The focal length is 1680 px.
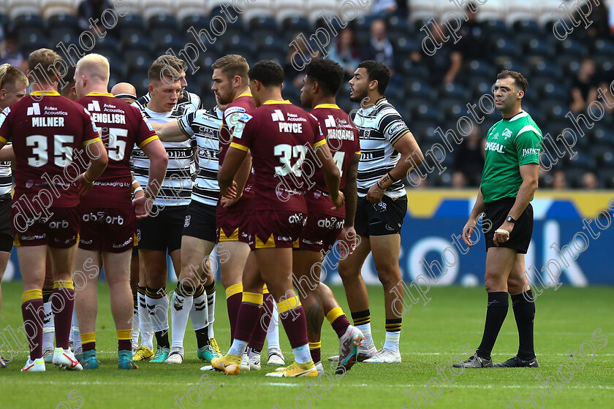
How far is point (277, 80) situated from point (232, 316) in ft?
7.48

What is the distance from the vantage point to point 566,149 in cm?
3494

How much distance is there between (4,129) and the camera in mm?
12812

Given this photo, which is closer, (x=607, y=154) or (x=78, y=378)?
(x=78, y=378)

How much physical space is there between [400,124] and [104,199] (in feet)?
11.2

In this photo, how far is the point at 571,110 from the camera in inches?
1455

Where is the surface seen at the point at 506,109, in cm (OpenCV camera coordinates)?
(175, -83, 1476)

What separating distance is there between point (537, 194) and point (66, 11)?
13.9m

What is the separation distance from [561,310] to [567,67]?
15.6 m

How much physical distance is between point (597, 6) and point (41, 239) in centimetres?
2867

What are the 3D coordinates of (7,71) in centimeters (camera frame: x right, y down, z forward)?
(-256, -114, 1442)

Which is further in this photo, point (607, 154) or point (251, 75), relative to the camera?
point (607, 154)

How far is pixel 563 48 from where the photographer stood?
133ft

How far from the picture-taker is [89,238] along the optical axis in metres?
13.6

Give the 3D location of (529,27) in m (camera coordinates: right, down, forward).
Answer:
(5.42, -4.31, 40.97)

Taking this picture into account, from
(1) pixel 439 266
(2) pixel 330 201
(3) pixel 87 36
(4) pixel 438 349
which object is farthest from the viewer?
(3) pixel 87 36

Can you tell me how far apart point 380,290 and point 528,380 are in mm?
17115

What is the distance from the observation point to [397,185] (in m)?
16.2

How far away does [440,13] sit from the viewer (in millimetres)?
41500

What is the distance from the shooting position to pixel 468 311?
24484 millimetres

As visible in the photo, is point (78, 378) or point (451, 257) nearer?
point (78, 378)

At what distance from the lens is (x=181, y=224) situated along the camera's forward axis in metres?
15.5

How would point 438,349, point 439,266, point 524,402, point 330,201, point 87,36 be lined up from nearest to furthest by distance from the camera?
1. point 524,402
2. point 330,201
3. point 438,349
4. point 439,266
5. point 87,36
